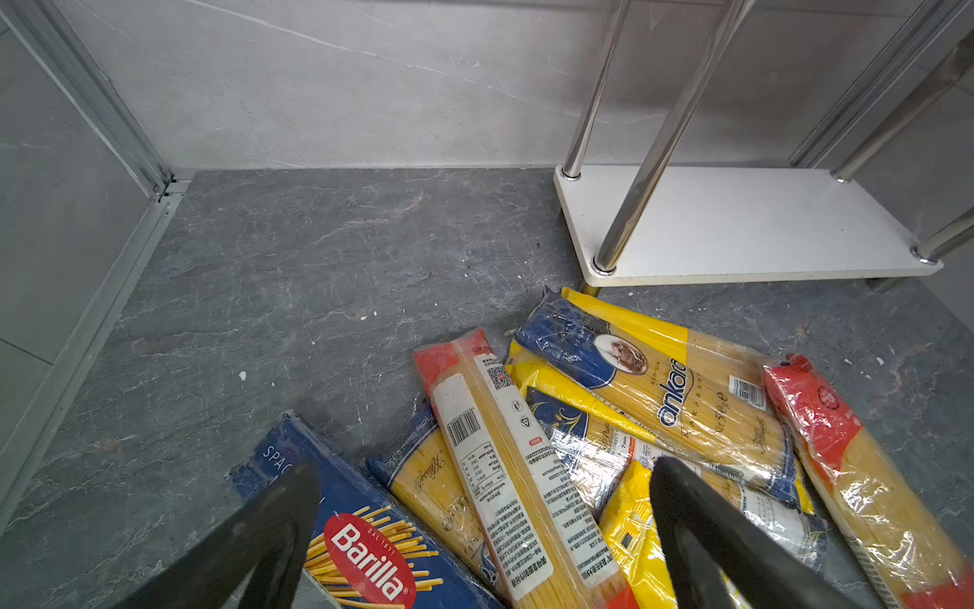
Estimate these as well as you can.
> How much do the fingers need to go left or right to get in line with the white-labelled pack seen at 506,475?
right: 1.8 cm
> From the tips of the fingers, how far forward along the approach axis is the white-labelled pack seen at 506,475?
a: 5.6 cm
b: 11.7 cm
b
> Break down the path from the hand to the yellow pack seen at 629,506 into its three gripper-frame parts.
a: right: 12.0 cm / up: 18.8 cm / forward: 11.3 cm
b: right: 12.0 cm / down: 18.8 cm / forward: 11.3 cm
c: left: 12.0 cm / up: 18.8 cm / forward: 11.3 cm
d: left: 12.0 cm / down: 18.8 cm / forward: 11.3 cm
b
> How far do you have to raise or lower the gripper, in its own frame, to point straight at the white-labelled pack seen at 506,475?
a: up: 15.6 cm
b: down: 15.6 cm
b
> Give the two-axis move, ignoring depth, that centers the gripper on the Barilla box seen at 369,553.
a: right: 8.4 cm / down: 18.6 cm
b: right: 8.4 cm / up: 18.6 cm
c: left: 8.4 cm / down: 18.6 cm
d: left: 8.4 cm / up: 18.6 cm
c
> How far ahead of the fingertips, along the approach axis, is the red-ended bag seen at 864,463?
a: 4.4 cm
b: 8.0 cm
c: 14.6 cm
c
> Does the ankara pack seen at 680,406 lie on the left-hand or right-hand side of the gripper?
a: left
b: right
b
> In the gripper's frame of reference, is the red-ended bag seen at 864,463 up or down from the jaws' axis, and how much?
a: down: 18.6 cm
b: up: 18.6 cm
a
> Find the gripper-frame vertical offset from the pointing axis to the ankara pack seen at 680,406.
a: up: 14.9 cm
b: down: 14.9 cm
b
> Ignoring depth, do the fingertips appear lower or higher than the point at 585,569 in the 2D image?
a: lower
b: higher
b
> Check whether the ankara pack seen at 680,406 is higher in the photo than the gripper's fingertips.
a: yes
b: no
a
